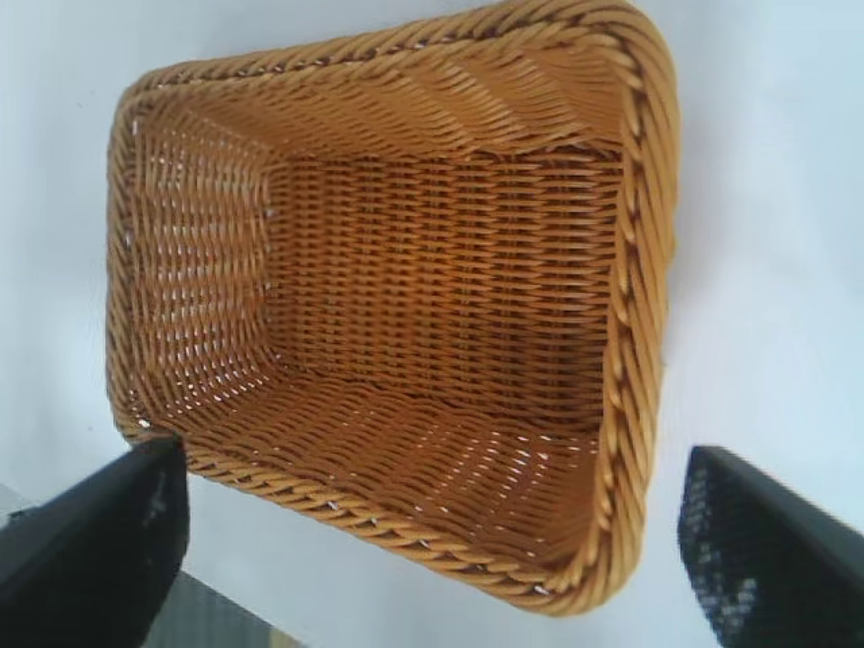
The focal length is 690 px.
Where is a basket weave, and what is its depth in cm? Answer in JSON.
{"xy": [392, 242], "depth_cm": 35.4}
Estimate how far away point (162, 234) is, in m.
0.360
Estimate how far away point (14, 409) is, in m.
0.590
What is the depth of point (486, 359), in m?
0.330
